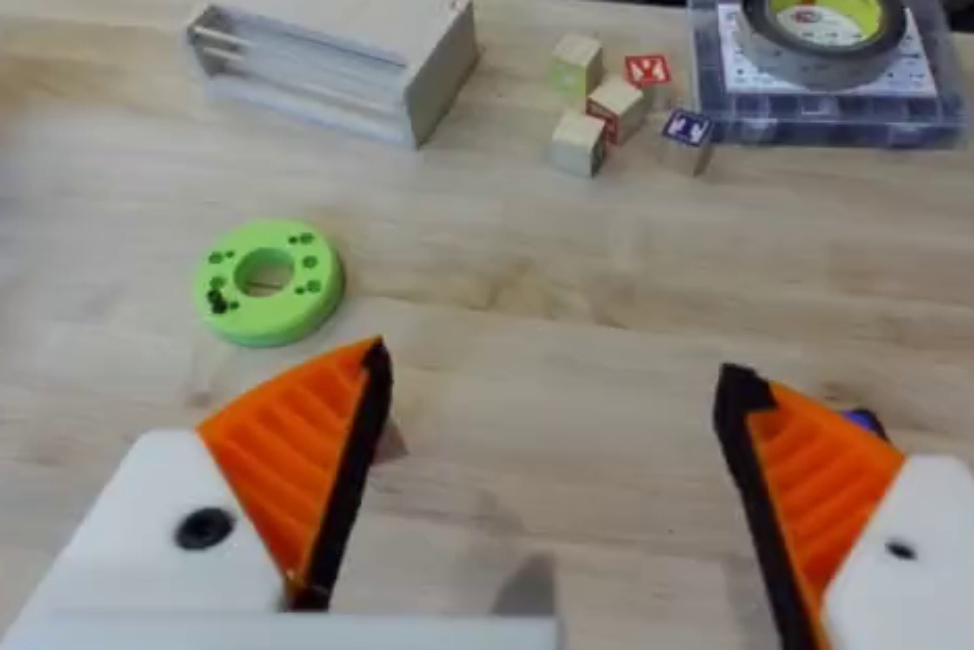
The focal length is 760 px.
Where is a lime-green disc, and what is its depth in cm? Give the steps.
Location: (271, 268)
Opposite edges: (194, 283), (343, 283)
Size in the image = 343 - 194 = 149 px
Real size ≈ 9.2 cm
Distance = focal length × real size / size in the image = 760 × 9.2 / 149 = 46.9 cm
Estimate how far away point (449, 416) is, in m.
0.447
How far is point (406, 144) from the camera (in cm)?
55.0
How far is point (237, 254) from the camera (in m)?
0.482
